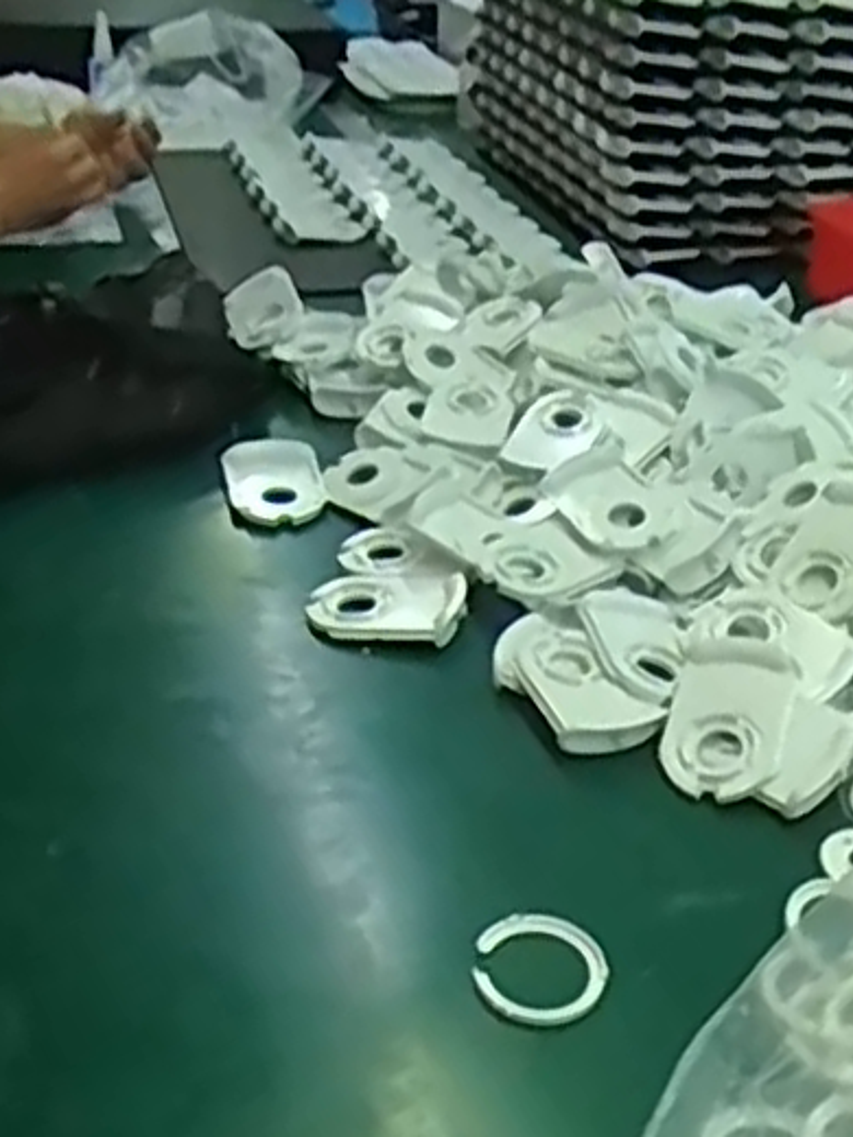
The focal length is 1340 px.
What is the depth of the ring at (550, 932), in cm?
51.8
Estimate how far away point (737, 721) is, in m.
0.63
